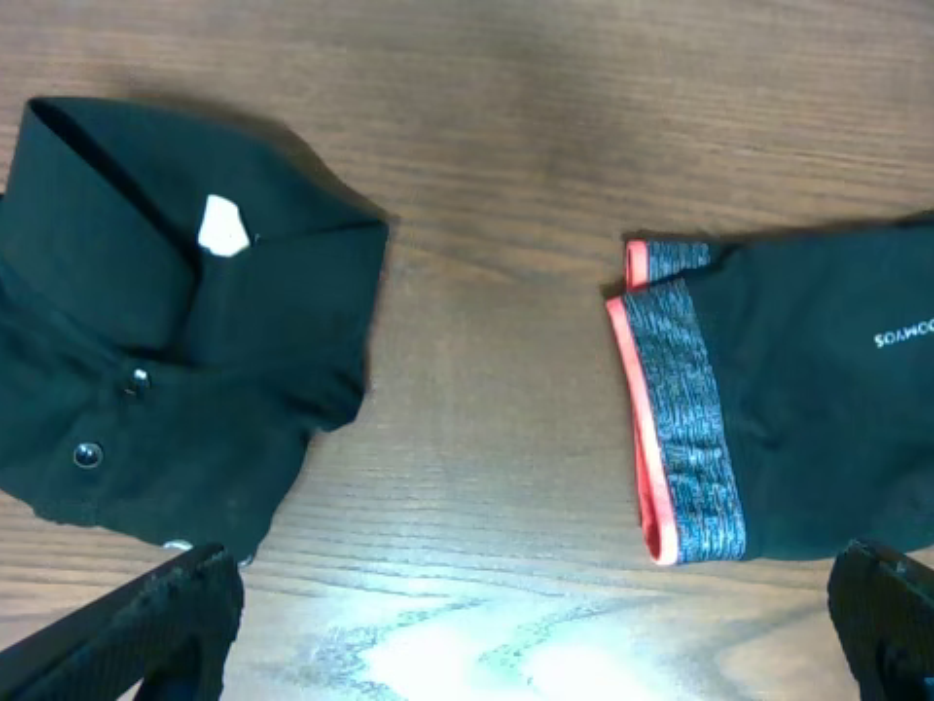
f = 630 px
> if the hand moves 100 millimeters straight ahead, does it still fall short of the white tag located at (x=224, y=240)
yes
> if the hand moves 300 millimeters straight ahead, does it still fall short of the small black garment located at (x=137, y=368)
no
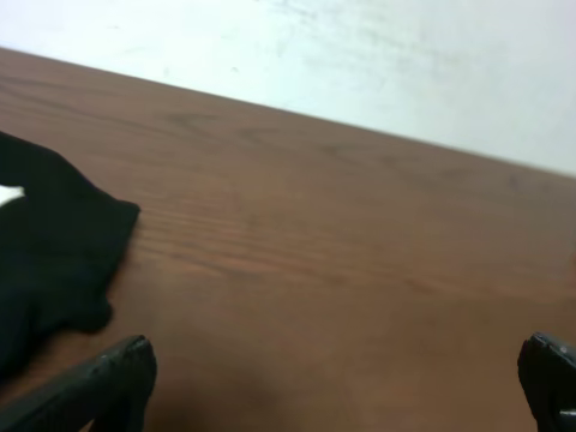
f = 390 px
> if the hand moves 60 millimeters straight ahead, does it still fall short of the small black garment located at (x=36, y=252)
yes
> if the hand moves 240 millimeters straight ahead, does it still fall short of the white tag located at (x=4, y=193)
no
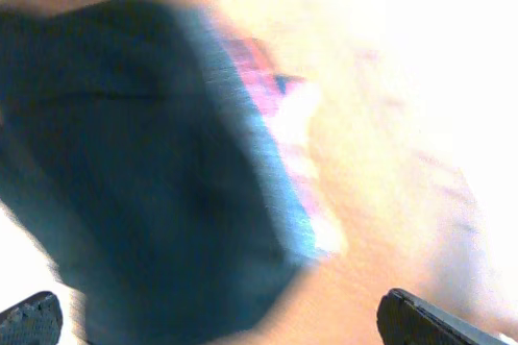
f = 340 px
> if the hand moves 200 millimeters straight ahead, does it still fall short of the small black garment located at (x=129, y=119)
no
